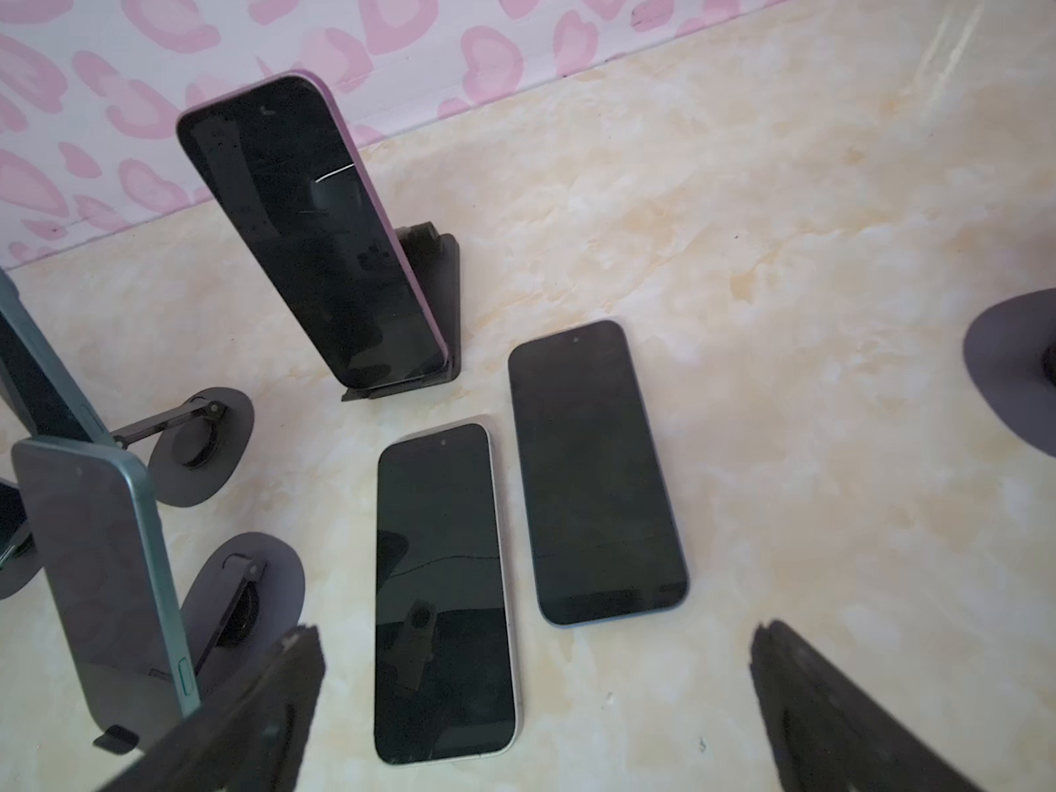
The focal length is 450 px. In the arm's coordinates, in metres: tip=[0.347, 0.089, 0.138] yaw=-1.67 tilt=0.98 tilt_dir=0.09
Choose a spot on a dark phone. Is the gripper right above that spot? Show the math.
Dark phone: at (610, 568)
Going straight down, the gripper lands at: (603, 647)
Gap right in the image ≈ 0.007 m
Gap up in the image ≈ 0.031 m
Image right, in the arm's axes = (cos(yaw), sin(yaw)) = (cos(-1.67), sin(-1.67)) = (-0.099, -0.995)
Image up, in the arm's axes = (-sin(yaw), cos(yaw)) = (0.995, -0.099)
Move = gap right · image right + gap up · image up = 0.007 · (-0.099, -0.995) + 0.031 · (0.995, -0.099) = (0.030, -0.010) m
Target = tip + move = (0.347, 0.089) + (0.030, -0.010) = (0.377, 0.079) m
Distance to move = √(0.030² + (-0.010)²) = 0.032 m
Lined up (within 0.02 m)? 0.032 ≥ 0.02, so no
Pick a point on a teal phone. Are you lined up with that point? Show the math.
Teal phone: at (86, 490)
Going straight down, the gripper lands at: (603, 647)
Gap right in the image ≈ -0.186 m
Gap up in the image ≈ 0.053 m
Image right, in the arm's axes = (cos(yaw), sin(yaw)) = (cos(-1.67), sin(-1.67)) = (-0.099, -0.995)
Image up, in the arm's axes = (-sin(yaw), cos(yaw)) = (0.995, -0.099)
Move = gap right · image right + gap up · image up = -0.186 · (-0.099, -0.995) + 0.053 · (0.995, -0.099) = (0.071, 0.180) m
Target = tip + move = (0.347, 0.089) + (0.071, 0.180) = (0.418, 0.269) m
Distance to move = √(0.071² + 0.180²) = 0.193 m
Lined up (within 0.02 m)? 0.193 ≥ 0.02, so no
